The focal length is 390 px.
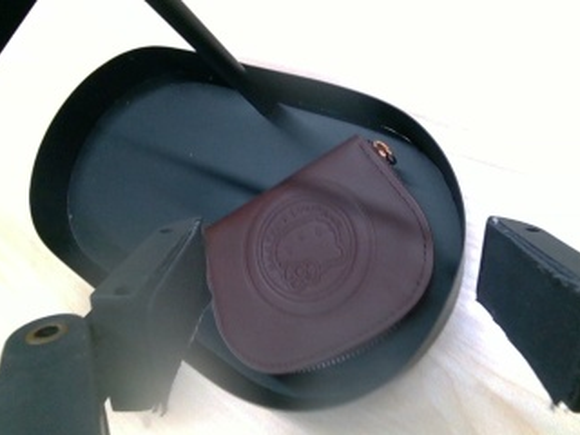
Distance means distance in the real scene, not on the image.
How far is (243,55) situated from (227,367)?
202 mm

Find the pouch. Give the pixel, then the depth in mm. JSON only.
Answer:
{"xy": [323, 263], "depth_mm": 171}

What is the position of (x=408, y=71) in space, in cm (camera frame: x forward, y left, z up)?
(21.9, -6.7, 8.2)

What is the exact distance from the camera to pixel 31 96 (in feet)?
1.219

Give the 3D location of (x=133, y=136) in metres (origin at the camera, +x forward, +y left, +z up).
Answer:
(0.297, 0.116, 0.060)

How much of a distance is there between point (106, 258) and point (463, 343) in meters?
0.225

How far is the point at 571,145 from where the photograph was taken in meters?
0.173

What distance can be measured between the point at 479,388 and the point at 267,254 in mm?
106

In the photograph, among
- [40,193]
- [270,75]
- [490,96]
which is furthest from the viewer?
[40,193]

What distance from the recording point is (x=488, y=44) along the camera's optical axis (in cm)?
20.5

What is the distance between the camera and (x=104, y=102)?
0.311 meters

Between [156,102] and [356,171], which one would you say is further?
[156,102]

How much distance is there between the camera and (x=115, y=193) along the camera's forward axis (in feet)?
0.938

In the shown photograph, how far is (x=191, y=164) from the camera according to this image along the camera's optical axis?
0.263m

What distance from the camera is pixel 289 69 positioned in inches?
9.99

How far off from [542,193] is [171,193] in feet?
0.697

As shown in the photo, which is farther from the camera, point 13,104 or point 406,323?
point 13,104

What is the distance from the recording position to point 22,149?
0.351 m
